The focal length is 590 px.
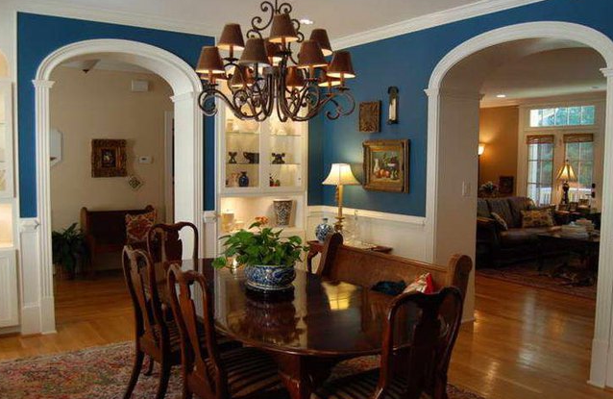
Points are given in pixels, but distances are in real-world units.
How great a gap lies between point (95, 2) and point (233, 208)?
2.33m

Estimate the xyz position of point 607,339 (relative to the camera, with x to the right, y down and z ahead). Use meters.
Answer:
(1.97, 0.92, 3.91)

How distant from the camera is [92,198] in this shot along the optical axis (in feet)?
24.1

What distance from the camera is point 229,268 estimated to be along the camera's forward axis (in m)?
3.79

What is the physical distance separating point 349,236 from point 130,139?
333 cm

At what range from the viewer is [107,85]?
733 cm

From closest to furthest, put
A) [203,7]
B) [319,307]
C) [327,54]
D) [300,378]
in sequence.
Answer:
[300,378]
[319,307]
[327,54]
[203,7]

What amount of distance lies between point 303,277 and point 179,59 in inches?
105

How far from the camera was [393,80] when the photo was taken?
214 inches

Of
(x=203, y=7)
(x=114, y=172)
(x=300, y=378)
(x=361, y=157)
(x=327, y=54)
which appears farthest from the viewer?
(x=114, y=172)

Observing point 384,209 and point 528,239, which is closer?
point 384,209

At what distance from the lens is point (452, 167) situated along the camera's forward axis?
5.19 meters

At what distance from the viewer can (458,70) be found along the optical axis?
4984mm

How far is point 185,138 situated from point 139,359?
2673 mm

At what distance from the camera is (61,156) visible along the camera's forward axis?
23.3 ft

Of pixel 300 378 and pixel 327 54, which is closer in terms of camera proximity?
pixel 300 378

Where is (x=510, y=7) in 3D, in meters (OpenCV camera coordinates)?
(1.50, -1.42, 4.41)

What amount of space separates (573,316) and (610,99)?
2.57m

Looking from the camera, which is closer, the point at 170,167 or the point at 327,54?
the point at 327,54

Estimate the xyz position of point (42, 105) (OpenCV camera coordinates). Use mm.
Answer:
(-2135, -762, 4729)

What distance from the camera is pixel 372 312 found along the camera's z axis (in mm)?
2840

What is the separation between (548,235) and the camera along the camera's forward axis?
7.56m

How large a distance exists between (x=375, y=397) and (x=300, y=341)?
365 millimetres
